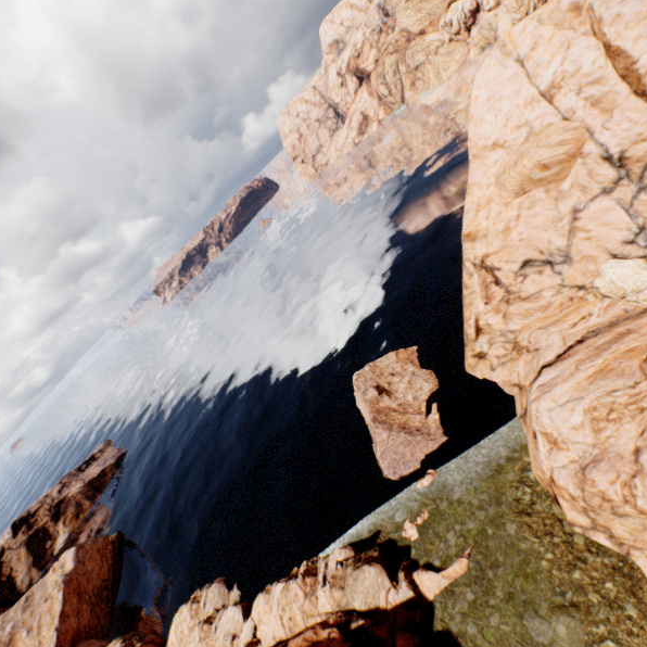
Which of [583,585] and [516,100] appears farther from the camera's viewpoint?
[516,100]

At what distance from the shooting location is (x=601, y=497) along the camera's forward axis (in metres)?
15.9

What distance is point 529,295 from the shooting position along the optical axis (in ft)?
94.3

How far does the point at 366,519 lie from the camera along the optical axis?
2925 centimetres

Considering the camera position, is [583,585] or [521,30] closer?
[583,585]

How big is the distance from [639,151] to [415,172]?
59.5m

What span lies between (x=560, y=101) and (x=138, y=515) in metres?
72.8

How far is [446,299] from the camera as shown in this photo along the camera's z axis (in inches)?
1598

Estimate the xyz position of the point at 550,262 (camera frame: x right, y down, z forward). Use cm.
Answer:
(1737, -472, 2670)

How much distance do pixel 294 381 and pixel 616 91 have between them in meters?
43.6

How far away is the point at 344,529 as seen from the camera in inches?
1186

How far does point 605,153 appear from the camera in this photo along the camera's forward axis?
67.2 ft

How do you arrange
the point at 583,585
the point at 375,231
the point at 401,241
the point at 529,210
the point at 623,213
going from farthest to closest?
the point at 375,231
the point at 401,241
the point at 529,210
the point at 623,213
the point at 583,585

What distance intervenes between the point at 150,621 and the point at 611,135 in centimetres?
5944

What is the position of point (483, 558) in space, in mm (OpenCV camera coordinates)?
(9092, 13338, 20095)

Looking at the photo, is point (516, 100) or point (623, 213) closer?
point (623, 213)

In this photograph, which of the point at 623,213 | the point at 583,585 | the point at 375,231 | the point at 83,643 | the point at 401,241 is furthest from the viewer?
the point at 375,231

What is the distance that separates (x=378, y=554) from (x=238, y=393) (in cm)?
4193

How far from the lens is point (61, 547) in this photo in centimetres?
6989

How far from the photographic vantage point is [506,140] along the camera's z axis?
83.7ft

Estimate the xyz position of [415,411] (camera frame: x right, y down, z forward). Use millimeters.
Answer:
(8565, 8241, 32756)

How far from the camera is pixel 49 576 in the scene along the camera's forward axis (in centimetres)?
4682

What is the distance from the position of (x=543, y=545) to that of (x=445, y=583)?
19.5ft
